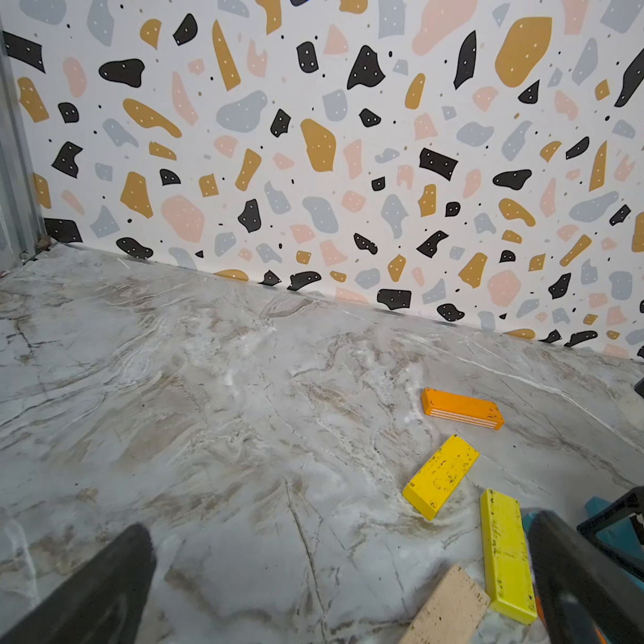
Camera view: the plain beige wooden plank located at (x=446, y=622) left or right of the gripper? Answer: Right.
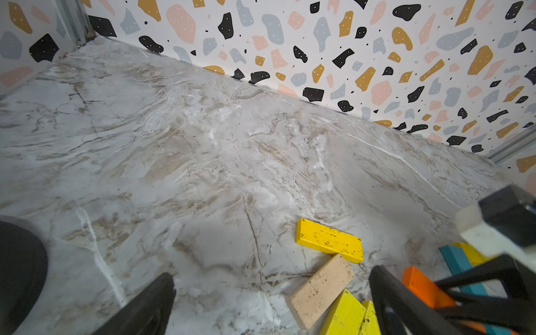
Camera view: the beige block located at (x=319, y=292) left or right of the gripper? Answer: Right.
